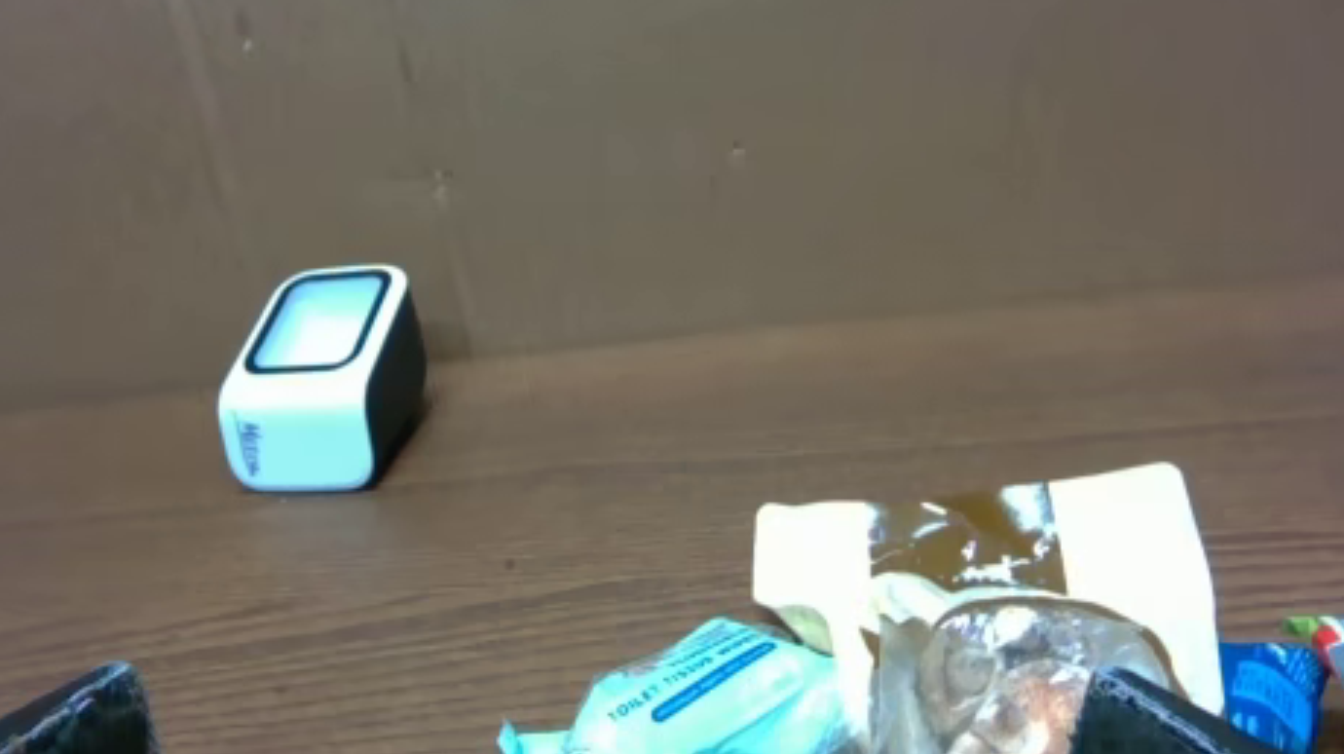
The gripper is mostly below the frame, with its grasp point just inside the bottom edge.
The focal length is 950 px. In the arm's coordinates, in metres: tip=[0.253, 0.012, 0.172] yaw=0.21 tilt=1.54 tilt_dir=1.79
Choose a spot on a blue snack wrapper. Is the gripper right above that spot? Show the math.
Blue snack wrapper: at (1275, 676)
Going straight down, the gripper lands: below the picture
Gap right in the picture ≈ 0.167 m
Gap up in the picture ≈ 0.133 m
Picture right, in the arm's axes = (cos(yaw), sin(yaw)) = (cos(0.21), sin(0.21)) = (0.978, 0.208)
Picture up, in the arm's axes = (-sin(yaw), cos(yaw)) = (-0.208, 0.978)
Move = gap right × picture right + gap up × picture up = 0.167 × (0.978, 0.208) + 0.133 × (-0.208, 0.978) = (0.136, 0.165) m
Goal = tip + move = (0.253, 0.012) + (0.136, 0.165) = (0.389, 0.177) m
Distance to move = √(0.136² + 0.165²) = 0.214 m
Lined up (within 0.02 m)? 0.214 ≥ 0.02, so no
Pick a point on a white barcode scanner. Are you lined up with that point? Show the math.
White barcode scanner: at (319, 390)
Going straight down, the gripper lands: below the picture
Gap right in the picture ≈ -0.177 m
Gap up in the picture ≈ 0.374 m
Picture right, in the arm's axes = (cos(yaw), sin(yaw)) = (cos(0.21), sin(0.21)) = (0.978, 0.208)
Picture up, in the arm's axes = (-sin(yaw), cos(yaw)) = (-0.208, 0.978)
Move = gap right × picture right + gap up × picture up = -0.177 × (0.978, 0.208) + 0.374 × (-0.208, 0.978) = (-0.251, 0.329) m
Goal = tip + move = (0.253, 0.012) + (-0.251, 0.329) = (0.002, 0.341) m
Distance to move = √((-0.251)² + 0.329²) = 0.414 m
Lined up (within 0.02 m)? 0.414 ≥ 0.02, so no
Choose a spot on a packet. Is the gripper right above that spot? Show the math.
Packet: at (723, 705)
Going straight down, the gripper lands: below the picture
Gap right in the picture ≈ 0.011 m
Gap up in the picture ≈ 0.145 m
Picture right, in the arm's axes = (cos(yaw), sin(yaw)) = (cos(0.21), sin(0.21)) = (0.978, 0.208)
Picture up, in the arm's axes = (-sin(yaw), cos(yaw)) = (-0.208, 0.978)
Move = gap right × picture right + gap up × picture up = 0.011 × (0.978, 0.208) + 0.145 × (-0.208, 0.978) = (-0.019, 0.144) m
Goal = tip + move = (0.253, 0.012) + (-0.019, 0.144) = (0.234, 0.156) m
Distance to move = √((-0.019)² + 0.144²) = 0.145 m
Lined up (within 0.02 m)? 0.145 ≥ 0.02, so no
